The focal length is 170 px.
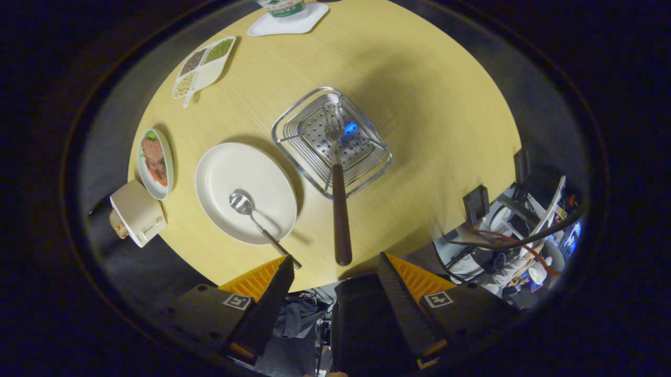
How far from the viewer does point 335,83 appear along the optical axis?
0.636 feet

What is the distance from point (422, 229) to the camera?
11.14 inches

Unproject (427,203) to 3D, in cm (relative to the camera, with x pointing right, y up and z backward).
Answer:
(14.8, -1.6, -26.2)

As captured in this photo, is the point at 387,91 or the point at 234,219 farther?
the point at 234,219

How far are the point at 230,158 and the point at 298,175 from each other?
0.118m

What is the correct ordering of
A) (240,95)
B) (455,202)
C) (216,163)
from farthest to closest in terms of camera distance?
(455,202), (216,163), (240,95)

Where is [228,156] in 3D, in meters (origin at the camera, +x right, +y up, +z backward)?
(-0.176, 0.071, -0.226)

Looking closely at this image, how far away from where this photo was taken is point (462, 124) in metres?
0.203

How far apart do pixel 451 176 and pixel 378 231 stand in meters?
0.167

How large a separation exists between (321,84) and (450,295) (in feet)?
0.949

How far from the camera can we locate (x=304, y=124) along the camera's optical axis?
21.7 cm

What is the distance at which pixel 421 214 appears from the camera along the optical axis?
27.0cm

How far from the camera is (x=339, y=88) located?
0.648ft

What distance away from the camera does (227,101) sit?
0.197 m

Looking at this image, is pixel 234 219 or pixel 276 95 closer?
pixel 276 95

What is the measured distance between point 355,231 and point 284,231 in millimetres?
121

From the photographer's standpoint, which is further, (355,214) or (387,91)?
(355,214)

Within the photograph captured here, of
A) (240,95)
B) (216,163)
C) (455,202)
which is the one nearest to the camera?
(240,95)

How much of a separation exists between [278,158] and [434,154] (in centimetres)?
23.8

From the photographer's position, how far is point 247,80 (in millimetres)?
183

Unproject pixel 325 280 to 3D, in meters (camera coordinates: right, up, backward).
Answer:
(-0.033, -0.229, -0.355)

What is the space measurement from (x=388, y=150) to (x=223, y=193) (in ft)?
0.944

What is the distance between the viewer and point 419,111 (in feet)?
0.667
